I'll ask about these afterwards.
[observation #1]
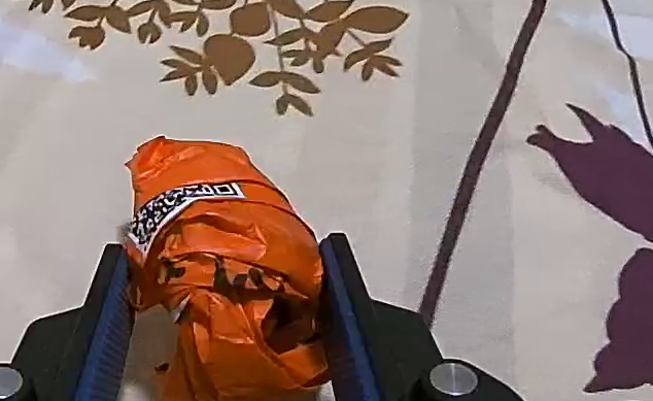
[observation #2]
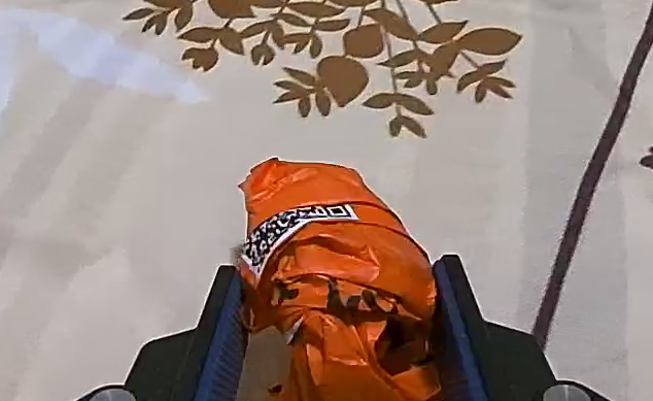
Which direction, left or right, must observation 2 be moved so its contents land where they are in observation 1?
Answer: left
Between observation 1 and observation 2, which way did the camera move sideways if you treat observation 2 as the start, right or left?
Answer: right
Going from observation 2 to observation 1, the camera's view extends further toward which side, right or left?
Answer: right
